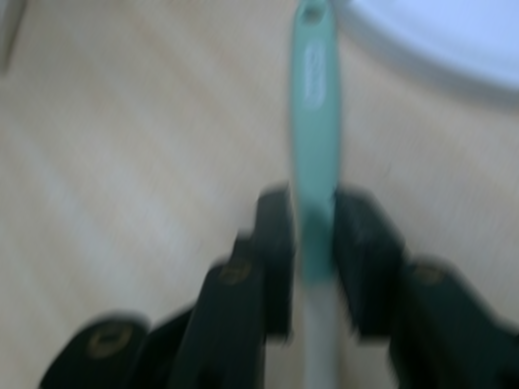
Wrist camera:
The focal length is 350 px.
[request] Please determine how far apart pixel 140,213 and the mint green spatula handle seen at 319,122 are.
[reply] 0.071 m
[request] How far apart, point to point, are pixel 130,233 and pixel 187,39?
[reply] 0.079 m
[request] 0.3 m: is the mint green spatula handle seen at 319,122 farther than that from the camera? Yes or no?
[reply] no
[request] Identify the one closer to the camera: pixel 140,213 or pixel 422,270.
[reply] pixel 422,270
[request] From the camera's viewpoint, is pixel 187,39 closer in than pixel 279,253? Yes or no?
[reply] no
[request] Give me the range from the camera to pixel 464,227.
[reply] 0.114 m
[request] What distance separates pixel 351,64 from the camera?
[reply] 0.131 m
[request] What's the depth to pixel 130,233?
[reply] 0.127 m
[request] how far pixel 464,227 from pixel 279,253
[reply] 0.077 m
